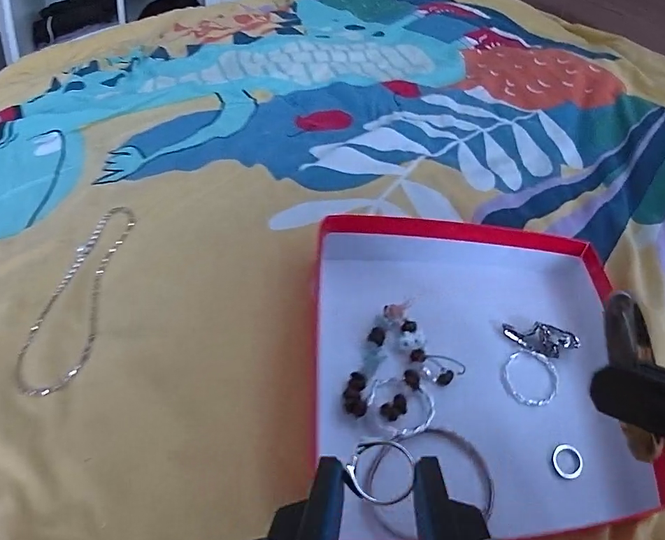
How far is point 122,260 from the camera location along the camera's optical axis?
1.010ft

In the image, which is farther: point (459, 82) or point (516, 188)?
point (459, 82)

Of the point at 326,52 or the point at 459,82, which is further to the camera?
the point at 326,52

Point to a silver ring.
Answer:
(379, 471)

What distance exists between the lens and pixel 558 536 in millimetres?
175

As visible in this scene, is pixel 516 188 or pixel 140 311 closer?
pixel 140 311

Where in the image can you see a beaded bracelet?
(386, 369)

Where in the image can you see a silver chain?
(71, 314)

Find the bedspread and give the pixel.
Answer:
(106, 481)

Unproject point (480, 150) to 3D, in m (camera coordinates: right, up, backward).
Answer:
(0.154, 0.134, -0.433)

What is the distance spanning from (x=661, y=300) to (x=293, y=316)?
28.8 cm

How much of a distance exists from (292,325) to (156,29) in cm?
94.1

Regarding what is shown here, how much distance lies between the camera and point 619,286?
29.1 centimetres

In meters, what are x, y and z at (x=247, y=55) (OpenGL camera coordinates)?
(-0.141, 0.352, -0.627)

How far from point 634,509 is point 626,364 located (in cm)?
14.3

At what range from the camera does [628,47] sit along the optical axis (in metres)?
0.549

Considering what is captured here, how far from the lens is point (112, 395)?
232mm

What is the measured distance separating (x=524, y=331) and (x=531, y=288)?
4.2cm

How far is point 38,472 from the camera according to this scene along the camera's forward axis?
19.3 centimetres

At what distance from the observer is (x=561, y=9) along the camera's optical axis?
83.4 centimetres

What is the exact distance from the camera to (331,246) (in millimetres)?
300
